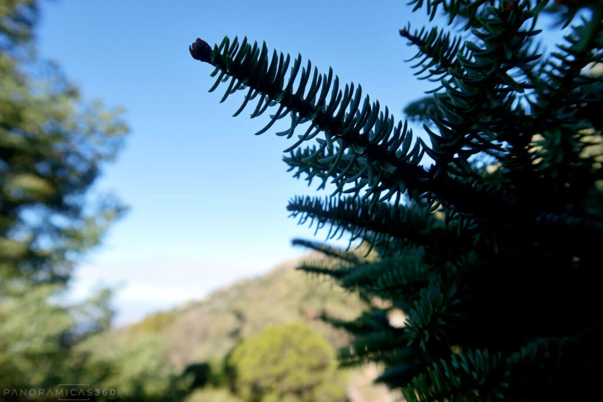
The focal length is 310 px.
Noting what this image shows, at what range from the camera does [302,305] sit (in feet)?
30.9

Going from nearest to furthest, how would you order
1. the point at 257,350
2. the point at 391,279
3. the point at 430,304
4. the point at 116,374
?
the point at 430,304 < the point at 391,279 < the point at 116,374 < the point at 257,350

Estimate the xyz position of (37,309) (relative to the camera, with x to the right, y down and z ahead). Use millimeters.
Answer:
(-2900, 1199, 3400)

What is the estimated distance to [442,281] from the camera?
9.6 inches

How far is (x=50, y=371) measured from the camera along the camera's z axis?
3279 millimetres

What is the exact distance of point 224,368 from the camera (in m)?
6.66

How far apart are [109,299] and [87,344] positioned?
633 mm

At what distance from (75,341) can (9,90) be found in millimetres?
3465

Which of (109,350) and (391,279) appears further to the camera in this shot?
(109,350)

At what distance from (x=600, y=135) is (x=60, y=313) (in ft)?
16.6

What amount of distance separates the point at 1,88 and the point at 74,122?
1.00 m

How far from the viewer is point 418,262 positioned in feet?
0.93

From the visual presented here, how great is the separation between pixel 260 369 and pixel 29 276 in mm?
4345

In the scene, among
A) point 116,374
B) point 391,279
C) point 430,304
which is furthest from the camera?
point 116,374

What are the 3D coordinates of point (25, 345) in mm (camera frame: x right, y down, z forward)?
(-2785, 1457, 3119)

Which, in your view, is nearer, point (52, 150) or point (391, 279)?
point (391, 279)

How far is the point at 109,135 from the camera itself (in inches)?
215

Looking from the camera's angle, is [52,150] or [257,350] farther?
[257,350]

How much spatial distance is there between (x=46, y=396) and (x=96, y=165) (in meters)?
3.72

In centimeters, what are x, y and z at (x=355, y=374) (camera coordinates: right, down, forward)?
(125, 400, 711)

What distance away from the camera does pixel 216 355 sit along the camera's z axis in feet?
24.6

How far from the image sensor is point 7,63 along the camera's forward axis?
14.5 feet

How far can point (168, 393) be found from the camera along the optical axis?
4680mm
